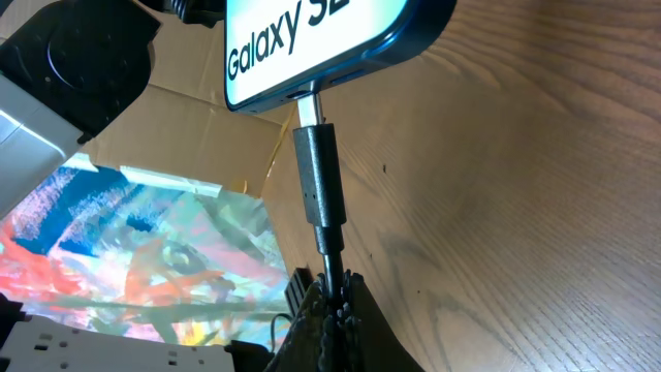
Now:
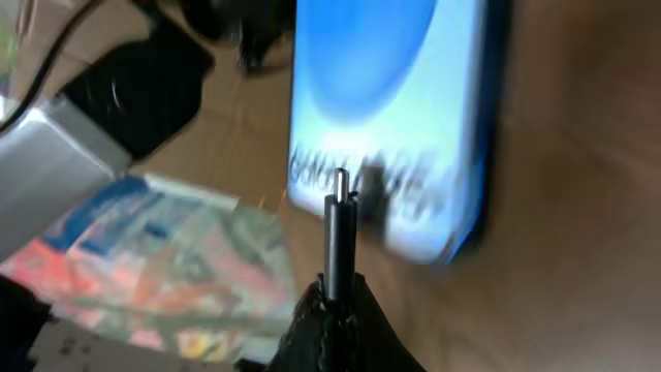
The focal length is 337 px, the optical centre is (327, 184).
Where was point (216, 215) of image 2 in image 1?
[200, 203]
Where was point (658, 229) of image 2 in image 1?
[637, 174]
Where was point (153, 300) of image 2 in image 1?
[144, 293]
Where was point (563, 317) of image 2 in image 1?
[548, 271]
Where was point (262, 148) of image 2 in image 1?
[241, 130]
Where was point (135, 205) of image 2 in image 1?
[115, 199]
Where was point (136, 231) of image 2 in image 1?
[119, 226]
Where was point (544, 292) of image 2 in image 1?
[529, 248]
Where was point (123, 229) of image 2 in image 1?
[105, 225]
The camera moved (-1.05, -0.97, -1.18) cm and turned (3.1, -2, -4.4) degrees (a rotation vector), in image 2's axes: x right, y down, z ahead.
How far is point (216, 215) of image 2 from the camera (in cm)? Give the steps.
In image 1: (200, 203)
Lens distortion: small
Corrected for the turn = (200, 203) rotated by (-3.1, 2, 4.4) degrees = (211, 212)
Shift in x = 211 - 216 = -5 px, too small to triangulate
Depth by eye ≈ 92.8 cm
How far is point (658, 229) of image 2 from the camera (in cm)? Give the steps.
In image 1: (637, 174)
Lens distortion: small
Corrected for the turn = (637, 174) rotated by (-3.1, 2, 4.4) degrees = (659, 217)
Shift in y = 217 - 229 = -12 px
Pixels from centre = 217 - 184 = 33 px
Depth = (focal length × move down - pixels from centre × move ahead) / shift = (337 × (-0.97) - 33 × (-1.18)) / (-12) = (-326.89 - (-38.94)) / (-12) = -287.95 / (-12) = 24.0 cm
